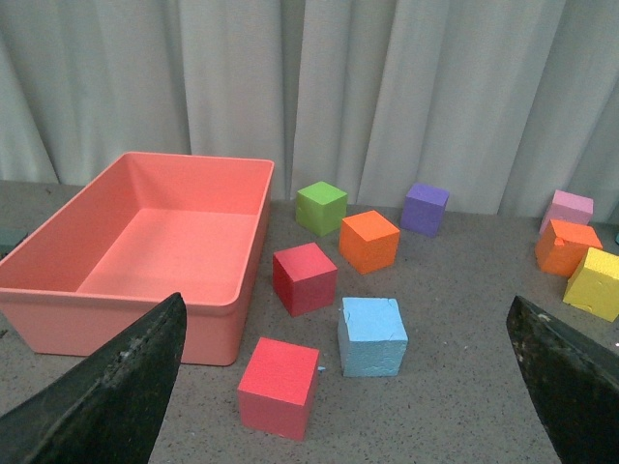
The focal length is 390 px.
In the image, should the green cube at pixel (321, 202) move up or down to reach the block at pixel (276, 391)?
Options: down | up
down

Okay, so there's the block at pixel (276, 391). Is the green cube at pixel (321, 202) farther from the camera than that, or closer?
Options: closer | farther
farther

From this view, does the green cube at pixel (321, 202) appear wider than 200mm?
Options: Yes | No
No

